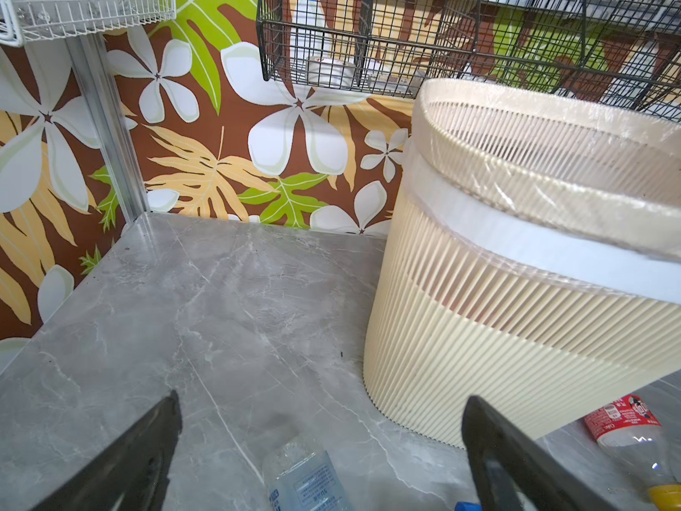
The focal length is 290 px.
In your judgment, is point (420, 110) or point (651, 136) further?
point (651, 136)

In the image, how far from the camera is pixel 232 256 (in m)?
0.500

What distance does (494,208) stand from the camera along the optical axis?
157 millimetres

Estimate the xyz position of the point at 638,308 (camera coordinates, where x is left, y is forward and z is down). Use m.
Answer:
(-0.161, 0.169, 0.027)

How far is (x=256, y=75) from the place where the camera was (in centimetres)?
44.8

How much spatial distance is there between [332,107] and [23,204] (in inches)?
17.97

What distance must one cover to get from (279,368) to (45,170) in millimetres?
413

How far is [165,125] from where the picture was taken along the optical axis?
485mm

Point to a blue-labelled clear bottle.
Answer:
(304, 478)

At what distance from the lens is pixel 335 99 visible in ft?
1.565

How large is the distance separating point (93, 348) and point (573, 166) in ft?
1.985

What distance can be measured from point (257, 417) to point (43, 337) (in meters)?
0.293

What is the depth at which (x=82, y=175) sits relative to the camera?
435mm

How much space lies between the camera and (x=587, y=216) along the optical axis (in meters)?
0.140

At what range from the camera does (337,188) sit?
574 mm

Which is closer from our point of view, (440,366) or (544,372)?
(544,372)

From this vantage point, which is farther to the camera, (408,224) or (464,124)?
(464,124)

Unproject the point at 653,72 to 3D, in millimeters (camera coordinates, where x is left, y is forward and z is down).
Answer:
(-468, 466, -258)
